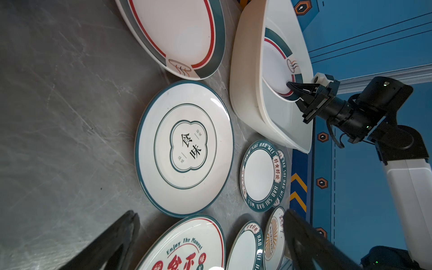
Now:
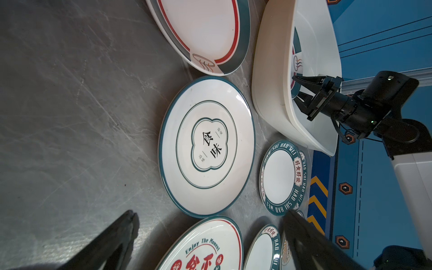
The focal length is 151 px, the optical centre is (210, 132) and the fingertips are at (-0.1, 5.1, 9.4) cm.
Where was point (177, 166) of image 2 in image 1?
[155, 167]
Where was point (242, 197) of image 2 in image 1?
[224, 196]
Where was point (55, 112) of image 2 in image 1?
[23, 117]
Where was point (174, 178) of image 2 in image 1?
[152, 179]
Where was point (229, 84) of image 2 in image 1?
[206, 88]
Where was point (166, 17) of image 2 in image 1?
[140, 24]
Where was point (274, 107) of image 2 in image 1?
[250, 109]
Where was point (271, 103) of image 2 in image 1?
[247, 106]
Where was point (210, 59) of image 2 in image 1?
[187, 65]
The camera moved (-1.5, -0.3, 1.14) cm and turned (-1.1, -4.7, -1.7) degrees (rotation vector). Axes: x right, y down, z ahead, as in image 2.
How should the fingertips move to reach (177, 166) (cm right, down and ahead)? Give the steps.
Match in image 1: (155, 167)
Lens distortion: small
Without the rotation = (155, 167) rotated by (1.1, 4.7, 1.7) degrees = (168, 162)
Disparity in x = 168 - 177 = -9 px, too small to triangulate
Depth ≈ 20.8 cm
Right of the camera ≈ -4.6 cm
Down from the camera ≈ 4.3 cm
From the fingertips = (right, down, depth) - fingertips = (-4.6, 4.3, 20.8) - (-0.1, 5.1, 9.4) = (-4.5, -0.8, 11.4) cm
Is that point where the fingertips would close? no
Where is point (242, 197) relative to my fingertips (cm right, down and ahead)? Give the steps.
Match in image 1: (224, 196)
Lens distortion: small
Without the rotation = (224, 196) rotated by (1.1, 4.7, 1.7) degrees = (235, 194)
Disparity in x = 235 - 242 = -7 px, too small to triangulate
Depth ≈ 32.6 cm
Right of the camera ≈ 6.9 cm
Down from the camera ≈ 13.1 cm
From the fingertips = (right, down, depth) - fingertips = (6.9, 13.1, 32.6) - (-0.1, 5.1, 9.4) = (7.0, 8.0, 23.2) cm
Is that point where the fingertips would close? no
